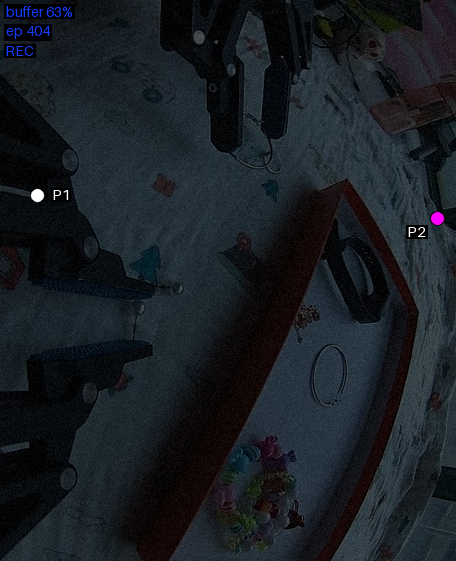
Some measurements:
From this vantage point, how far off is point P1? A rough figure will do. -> 0.07 metres.
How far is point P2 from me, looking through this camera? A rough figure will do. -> 0.46 metres.
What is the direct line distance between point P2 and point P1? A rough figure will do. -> 0.63 metres.
